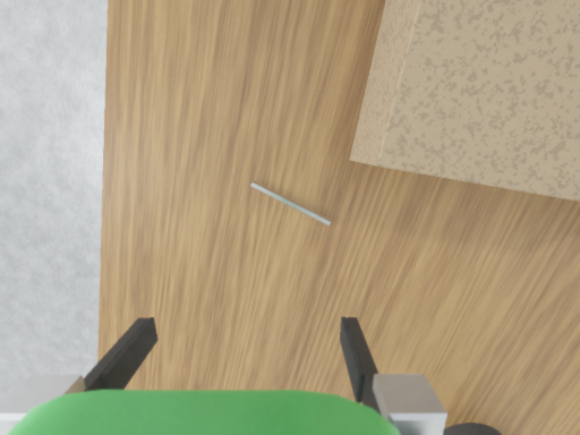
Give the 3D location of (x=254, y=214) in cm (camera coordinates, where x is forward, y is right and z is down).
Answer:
(22.1, -3.3, -0.3)

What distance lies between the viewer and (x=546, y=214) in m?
0.208

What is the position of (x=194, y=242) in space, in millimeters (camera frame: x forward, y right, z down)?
(232, -92, 24)

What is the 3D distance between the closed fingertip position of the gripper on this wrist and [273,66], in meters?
0.185

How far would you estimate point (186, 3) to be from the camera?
18.0cm

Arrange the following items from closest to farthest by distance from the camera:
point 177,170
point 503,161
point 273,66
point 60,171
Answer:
point 503,161, point 273,66, point 177,170, point 60,171

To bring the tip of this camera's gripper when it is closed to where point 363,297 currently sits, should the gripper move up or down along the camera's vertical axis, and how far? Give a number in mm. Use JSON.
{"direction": "down", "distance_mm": 29}

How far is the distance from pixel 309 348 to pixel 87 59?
1142 millimetres

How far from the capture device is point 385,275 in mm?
231

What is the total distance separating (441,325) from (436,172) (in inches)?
7.47

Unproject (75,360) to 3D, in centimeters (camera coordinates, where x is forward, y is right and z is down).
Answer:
(119.9, -106.2, 70.9)

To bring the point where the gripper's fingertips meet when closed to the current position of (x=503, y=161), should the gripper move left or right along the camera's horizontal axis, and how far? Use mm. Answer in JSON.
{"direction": "right", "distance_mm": 128}

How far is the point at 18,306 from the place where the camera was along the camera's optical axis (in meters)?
1.127

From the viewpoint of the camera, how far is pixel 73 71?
2.770 feet

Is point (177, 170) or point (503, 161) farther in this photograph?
point (177, 170)

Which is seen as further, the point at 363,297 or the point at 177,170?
the point at 363,297

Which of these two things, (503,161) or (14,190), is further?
(14,190)

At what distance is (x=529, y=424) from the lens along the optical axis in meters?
0.271

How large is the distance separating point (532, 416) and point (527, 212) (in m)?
0.240

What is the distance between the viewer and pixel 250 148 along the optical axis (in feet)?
0.675

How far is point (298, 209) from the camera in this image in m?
0.212

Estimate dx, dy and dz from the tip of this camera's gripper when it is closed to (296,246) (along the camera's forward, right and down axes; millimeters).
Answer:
(119, 24, -22)

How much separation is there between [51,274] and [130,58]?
133.4cm

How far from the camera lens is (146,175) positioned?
0.216 m

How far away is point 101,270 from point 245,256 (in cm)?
14.9

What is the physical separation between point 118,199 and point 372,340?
0.284 metres

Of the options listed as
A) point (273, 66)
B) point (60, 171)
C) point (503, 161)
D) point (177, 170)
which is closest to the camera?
point (503, 161)
